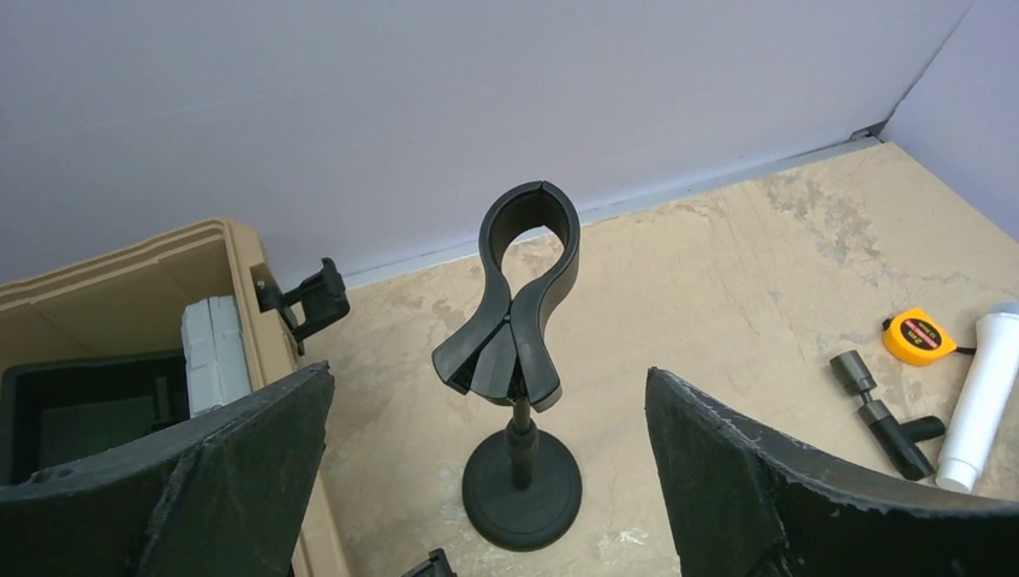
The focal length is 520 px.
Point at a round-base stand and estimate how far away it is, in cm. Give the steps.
Pixel: (522, 517)
Edge pixels: (463, 491), (580, 491)
Apparent span = 580 - 463 = 117 px
True span ≈ 10.6 cm
Depth = focal length × true span / apparent span = 520 × 10.6 / 117 = 47.1 cm
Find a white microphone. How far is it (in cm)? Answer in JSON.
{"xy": [982, 397], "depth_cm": 49.1}
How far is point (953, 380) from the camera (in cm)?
53.5
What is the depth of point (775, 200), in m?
0.693
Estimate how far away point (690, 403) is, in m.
0.112
